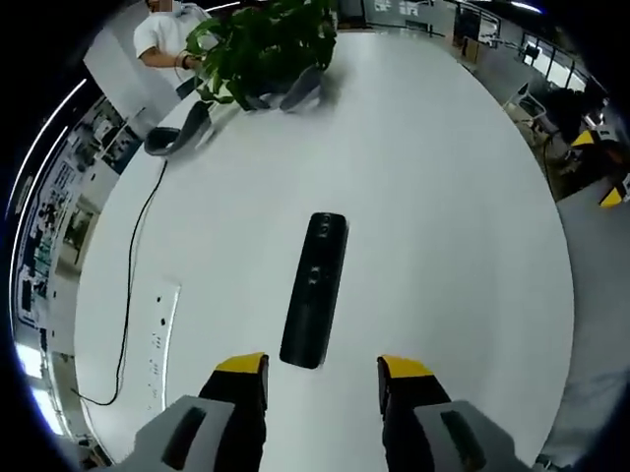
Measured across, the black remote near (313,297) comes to 3.9 cm.
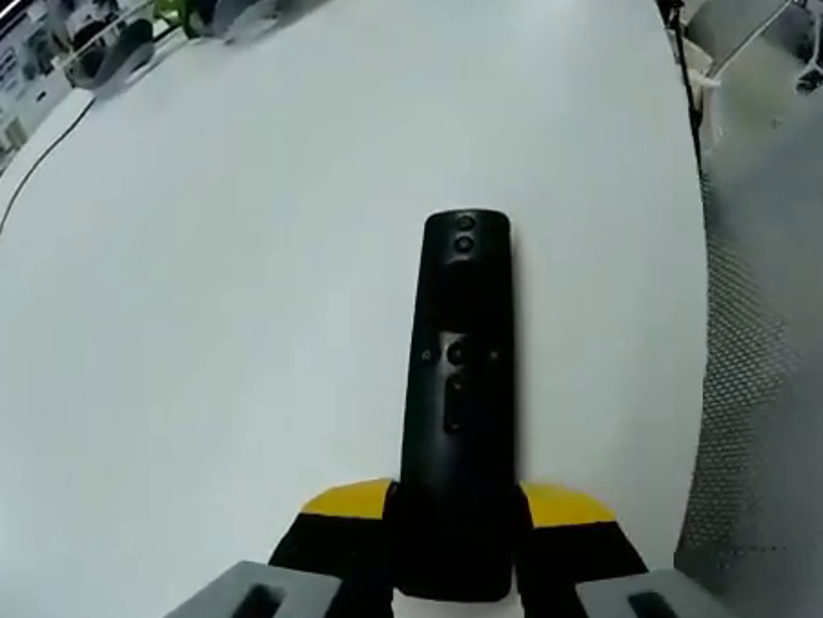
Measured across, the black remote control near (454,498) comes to 3.3 cm.
